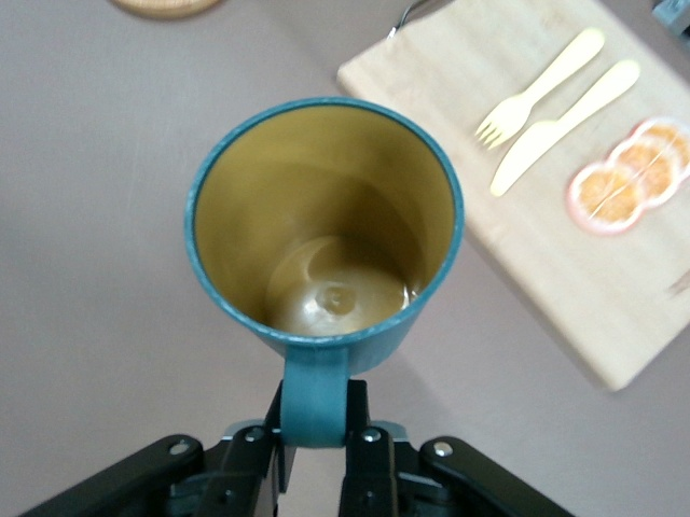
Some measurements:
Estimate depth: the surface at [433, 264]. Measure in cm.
The surface at [433, 264] sits about 15 cm away.
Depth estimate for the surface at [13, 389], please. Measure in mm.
Looks like 284 mm.
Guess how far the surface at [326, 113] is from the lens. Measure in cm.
Estimated at 14 cm.
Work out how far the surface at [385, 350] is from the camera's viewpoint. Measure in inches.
6 in or so.
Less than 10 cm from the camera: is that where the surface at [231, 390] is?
no
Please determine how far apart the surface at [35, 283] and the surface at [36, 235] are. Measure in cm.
Around 4 cm.
